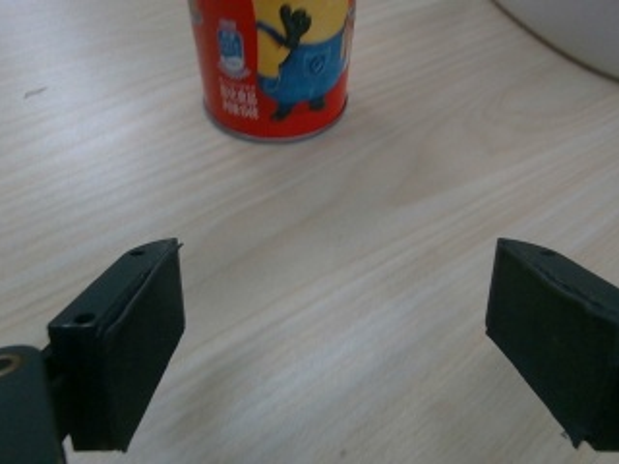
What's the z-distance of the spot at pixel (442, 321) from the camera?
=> 13.5 cm
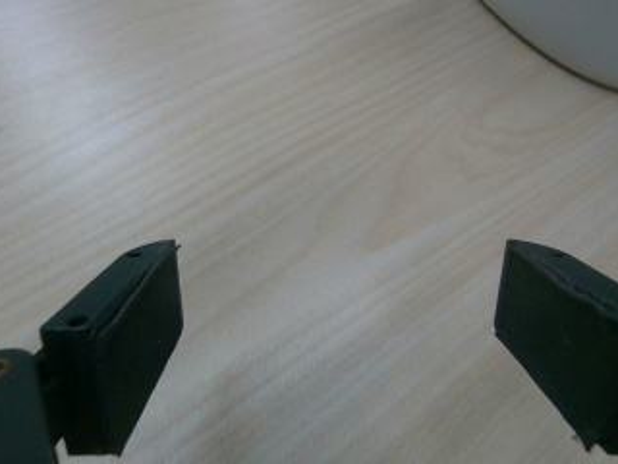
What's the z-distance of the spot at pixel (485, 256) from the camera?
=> 15.7 cm
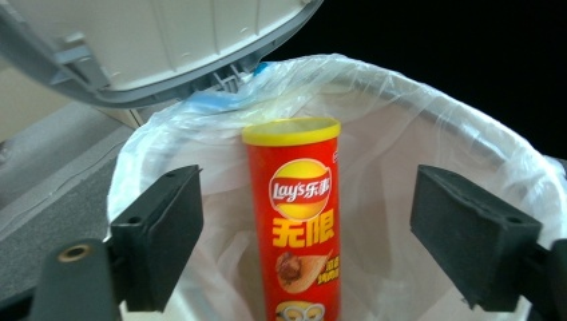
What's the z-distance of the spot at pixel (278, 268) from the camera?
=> 19.5 cm
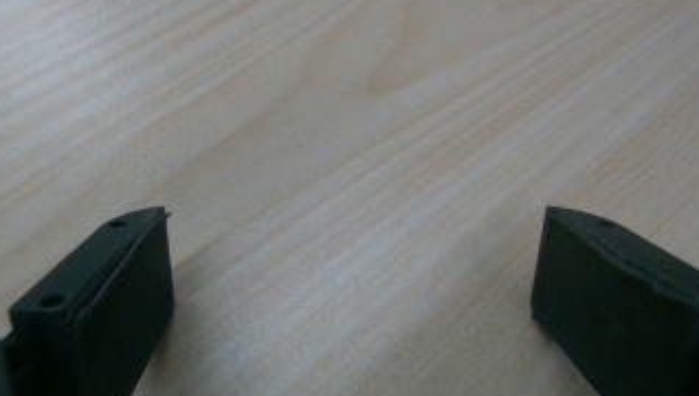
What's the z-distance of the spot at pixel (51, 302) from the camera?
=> 6.0 cm
